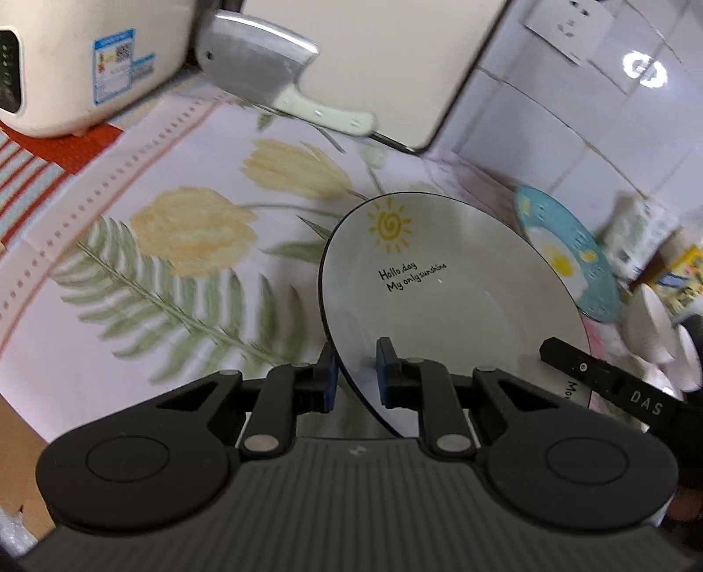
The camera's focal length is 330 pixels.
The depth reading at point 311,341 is 8 inches.
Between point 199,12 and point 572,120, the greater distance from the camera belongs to point 572,120.
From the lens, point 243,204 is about 9 inches away.
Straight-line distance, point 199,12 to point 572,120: 19 inches.
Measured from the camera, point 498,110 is 14 inches away.
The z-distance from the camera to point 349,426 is 7 inches.
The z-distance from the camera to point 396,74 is 12 inches.
